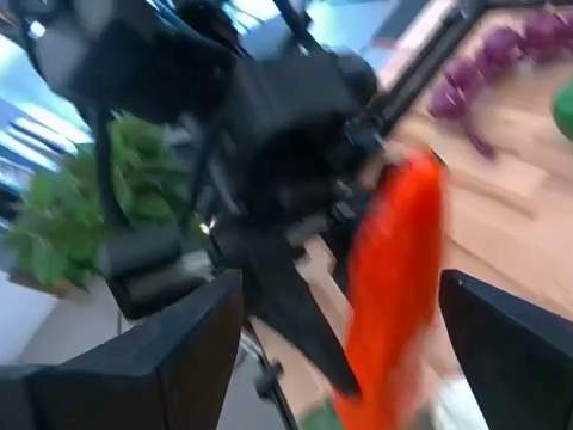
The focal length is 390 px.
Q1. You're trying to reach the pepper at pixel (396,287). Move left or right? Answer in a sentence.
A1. Compared with the jaws, the pepper at pixel (396,287) is off to the right.

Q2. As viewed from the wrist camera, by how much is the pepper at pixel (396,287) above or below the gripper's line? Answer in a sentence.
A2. In the gripper frame, the pepper at pixel (396,287)'s up/down displacement from the approach line is 1.5 centimeters down.

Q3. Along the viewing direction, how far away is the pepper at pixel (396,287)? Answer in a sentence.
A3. The pepper at pixel (396,287) lies at roughly 13.7 centimeters from the camera.

